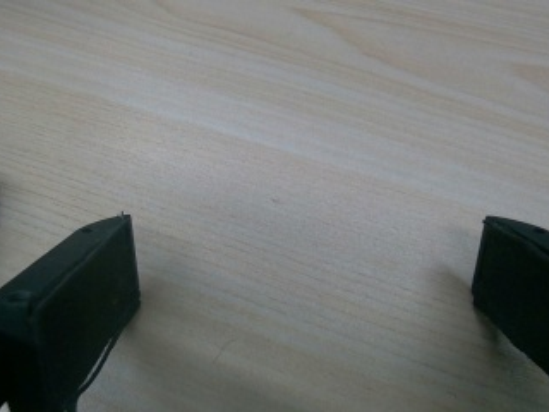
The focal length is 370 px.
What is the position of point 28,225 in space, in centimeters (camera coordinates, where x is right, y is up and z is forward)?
(-7.2, -0.6, 10.8)

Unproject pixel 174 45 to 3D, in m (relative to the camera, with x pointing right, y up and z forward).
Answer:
(-0.039, 0.063, 0.145)

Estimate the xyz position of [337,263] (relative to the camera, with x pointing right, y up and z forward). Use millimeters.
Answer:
(17, -16, 103)

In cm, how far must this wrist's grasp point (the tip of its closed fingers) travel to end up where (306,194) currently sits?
1.0

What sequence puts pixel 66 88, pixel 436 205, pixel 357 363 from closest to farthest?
pixel 357 363
pixel 436 205
pixel 66 88

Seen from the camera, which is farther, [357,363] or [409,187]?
[409,187]

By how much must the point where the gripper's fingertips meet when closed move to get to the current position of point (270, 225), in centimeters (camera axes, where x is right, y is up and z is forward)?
(-0.9, 0.1, -0.4)

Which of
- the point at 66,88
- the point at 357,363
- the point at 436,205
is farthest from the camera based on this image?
the point at 66,88

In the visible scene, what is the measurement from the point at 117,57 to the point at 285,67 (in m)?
0.064

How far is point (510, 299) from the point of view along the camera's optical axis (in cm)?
7.7

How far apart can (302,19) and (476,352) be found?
0.436 ft

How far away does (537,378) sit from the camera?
90mm

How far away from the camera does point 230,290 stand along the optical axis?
0.100 metres

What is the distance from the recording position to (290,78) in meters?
0.136

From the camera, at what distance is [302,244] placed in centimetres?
10.6

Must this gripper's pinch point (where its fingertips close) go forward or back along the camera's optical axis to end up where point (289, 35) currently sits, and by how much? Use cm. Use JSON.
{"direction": "forward", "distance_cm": 3.5}

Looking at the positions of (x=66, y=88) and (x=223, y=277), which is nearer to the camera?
(x=223, y=277)

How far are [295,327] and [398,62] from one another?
0.105 meters

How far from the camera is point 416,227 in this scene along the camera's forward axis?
0.357ft

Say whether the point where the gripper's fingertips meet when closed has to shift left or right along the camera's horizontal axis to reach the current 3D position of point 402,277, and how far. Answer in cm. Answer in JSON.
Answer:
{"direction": "right", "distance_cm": 2.7}

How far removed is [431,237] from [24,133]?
134mm

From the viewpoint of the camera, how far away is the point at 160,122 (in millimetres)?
126

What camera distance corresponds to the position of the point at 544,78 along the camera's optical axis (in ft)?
0.450

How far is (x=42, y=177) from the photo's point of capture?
0.380 ft

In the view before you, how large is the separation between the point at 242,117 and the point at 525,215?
0.307ft

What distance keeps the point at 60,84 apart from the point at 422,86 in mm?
132
